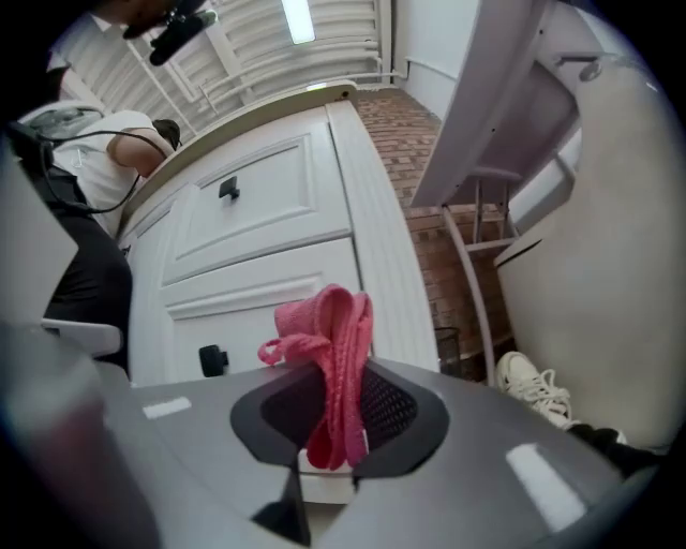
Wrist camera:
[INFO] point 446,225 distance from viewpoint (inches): 25.9
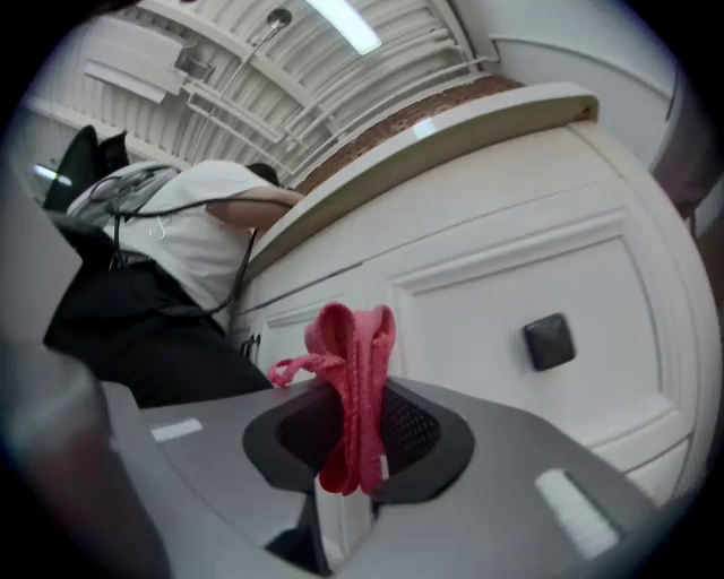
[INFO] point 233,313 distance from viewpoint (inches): 18.0
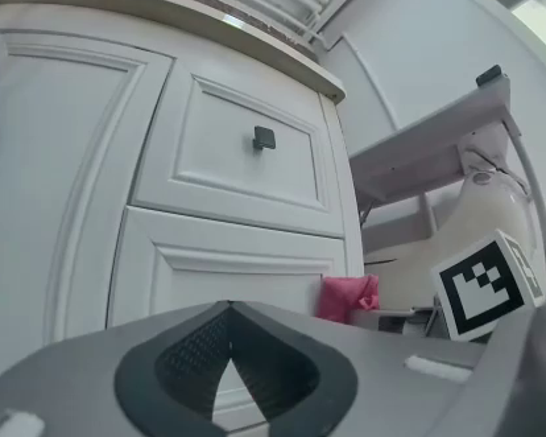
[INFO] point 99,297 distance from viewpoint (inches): 4.5
